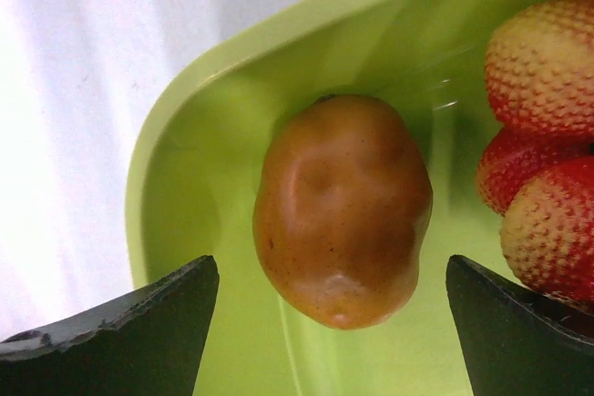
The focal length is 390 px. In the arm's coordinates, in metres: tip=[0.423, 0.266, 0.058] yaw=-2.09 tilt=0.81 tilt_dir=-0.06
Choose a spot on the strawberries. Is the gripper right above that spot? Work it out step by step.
Strawberries: pixel (591, 228)
Spot straight below the gripper: (331, 265)
Gap right in the picture ≈ 0.078 m
Gap up in the picture ≈ 0.026 m
Picture right, in the arm's axes = (cos(yaw), sin(yaw)) = (cos(-2.09), sin(-2.09)) = (-0.496, -0.868)
Picture up, in the arm's axes = (-sin(yaw), cos(yaw)) = (0.868, -0.496)
Move = gap right · picture right + gap up · picture up = 0.078 · (-0.496, -0.868) + 0.026 · (0.868, -0.496) = (-0.016, -0.081) m
Goal = tip + move = (0.423, 0.266) + (-0.016, -0.081) = (0.407, 0.185) m
Distance to move = √((-0.016)² + (-0.081)²) = 0.083 m
Lined up (within 0.02 m)? 0.083 ≥ 0.02, so no
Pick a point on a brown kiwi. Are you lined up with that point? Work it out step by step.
Brown kiwi: pixel (342, 209)
Spot straight below the gripper: (331, 265)
Gap right in the picture ≈ 0.013 m
Gap up in the picture ≈ 0.024 m
Picture right, in the arm's axes = (cos(yaw), sin(yaw)) = (cos(-2.09), sin(-2.09)) = (-0.496, -0.868)
Picture up, in the arm's axes = (-sin(yaw), cos(yaw)) = (0.868, -0.496)
Move = gap right · picture right + gap up · picture up = 0.013 · (-0.496, -0.868) + 0.024 · (0.868, -0.496) = (0.014, -0.023) m
Goal = tip + move = (0.423, 0.266) + (0.014, -0.023) = (0.437, 0.243) m
Distance to move = √(0.014² + (-0.023)²) = 0.027 m
Lined up (within 0.02 m)? 0.027 ≥ 0.02, so no
